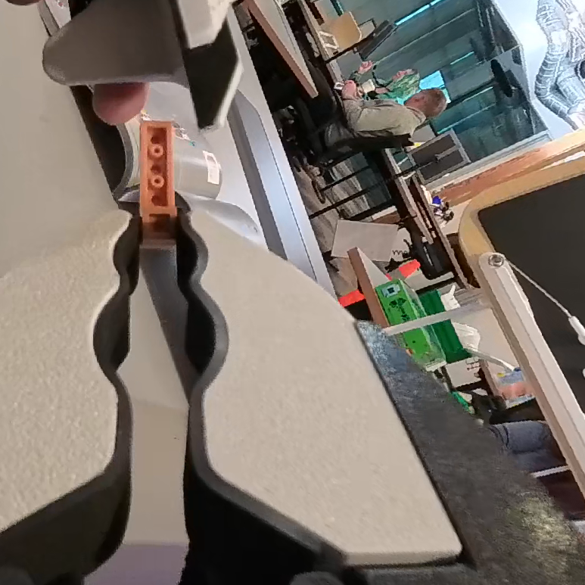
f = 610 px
Along the viewing direction, how far away is the clenched orange-brown studded brick @ [156, 169], in inches? Digits only.
5.6
Is it the case that the spot at [241, 418] is closer to the camera than the spot at [525, 411]?
yes
what is distance between the spot at [191, 37] and the clenched orange-brown studded brick @ [156, 169]
In inches, please. Digits only.
1.2
distance from camera to the spot at [191, 37], in inches? Digits only.
5.0
What's the z-distance of the spot at [22, 228] from the camera, in inches? Digits only.
9.1
Which is closer to the camera if you compare the spot at [306, 133] and the spot at [266, 363]?
spot at [266, 363]
